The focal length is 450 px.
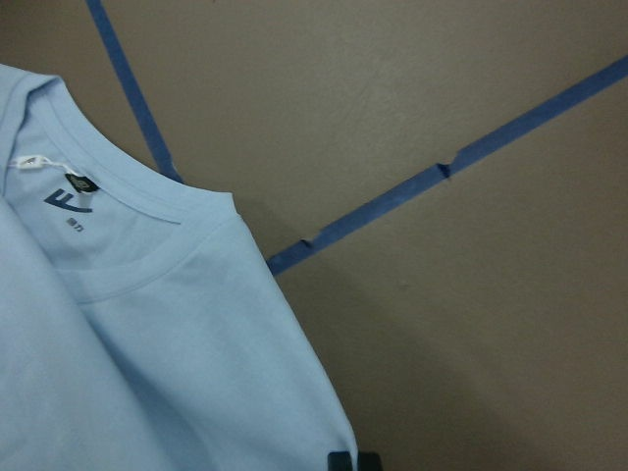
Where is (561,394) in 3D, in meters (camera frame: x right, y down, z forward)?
(0.103, 0.067, 0.188)

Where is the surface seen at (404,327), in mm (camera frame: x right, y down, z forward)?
(41, 43, 210)

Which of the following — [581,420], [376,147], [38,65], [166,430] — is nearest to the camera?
[581,420]

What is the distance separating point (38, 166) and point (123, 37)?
10.4 centimetres

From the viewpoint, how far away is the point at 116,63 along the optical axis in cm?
30.2

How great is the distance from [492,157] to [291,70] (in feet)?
0.42

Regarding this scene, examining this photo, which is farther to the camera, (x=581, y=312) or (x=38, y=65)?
(x=38, y=65)

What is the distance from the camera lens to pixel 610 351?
0.621ft

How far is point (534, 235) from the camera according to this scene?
21.1cm

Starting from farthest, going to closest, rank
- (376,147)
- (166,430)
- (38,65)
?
(38,65)
(376,147)
(166,430)

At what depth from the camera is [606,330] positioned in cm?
19.2

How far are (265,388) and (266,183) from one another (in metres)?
0.11

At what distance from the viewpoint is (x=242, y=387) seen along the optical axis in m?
0.21

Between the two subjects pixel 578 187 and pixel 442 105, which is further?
pixel 442 105

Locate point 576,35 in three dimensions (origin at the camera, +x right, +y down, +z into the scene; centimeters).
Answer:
(14.1, -10.7, 24.3)

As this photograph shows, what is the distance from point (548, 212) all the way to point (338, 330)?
113mm

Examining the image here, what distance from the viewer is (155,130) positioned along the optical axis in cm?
27.7

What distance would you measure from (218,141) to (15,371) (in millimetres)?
161

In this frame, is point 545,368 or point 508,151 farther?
point 508,151

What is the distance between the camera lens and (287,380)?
0.651 feet

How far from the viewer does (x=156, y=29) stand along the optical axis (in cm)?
30.6

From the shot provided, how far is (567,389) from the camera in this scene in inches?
7.43

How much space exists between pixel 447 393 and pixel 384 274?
60 mm
